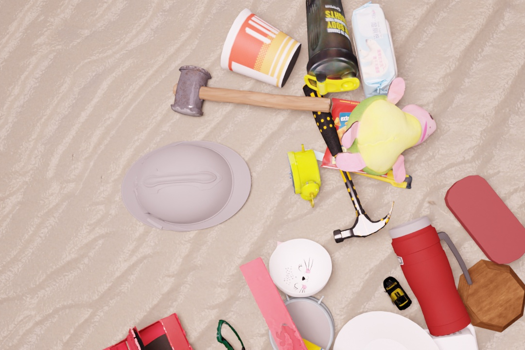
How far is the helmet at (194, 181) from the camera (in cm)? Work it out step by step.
Edges: (121, 186), (251, 186)
Real size across the line of sight ≈ 24.7 cm
Size in the image = 251 - 121 = 130 px
Focal length ≈ 450 px
Distance = focal length * real size / size in the image = 450 * 24.7 / 130 = 85.5 cm
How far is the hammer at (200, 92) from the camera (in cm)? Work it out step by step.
Edges: (180, 75), (330, 111)
Real size across the line of sight ≈ 30.1 cm
Size in the image = sqrt((330 - 180)^2 + (111 - 75)^2) = 154 px
Distance = focal length * real size / size in the image = 450 * 30.1 / 154 = 88.0 cm
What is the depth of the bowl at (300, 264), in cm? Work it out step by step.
Edges: (268, 267), (332, 267)
Real size across the line of sight ≈ 11.9 cm
Size in the image = 332 - 268 = 64 px
Distance = focal length * real size / size in the image = 450 * 11.9 / 64 = 83.7 cm
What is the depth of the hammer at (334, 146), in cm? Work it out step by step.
Edges: (305, 84), (337, 242)
Real size across the line of sight ≈ 30.2 cm
Size in the image = sqrt((337 - 305)^2 + (242 - 84)^2) = 161 px
Distance = focal length * real size / size in the image = 450 * 30.2 / 161 = 84.4 cm
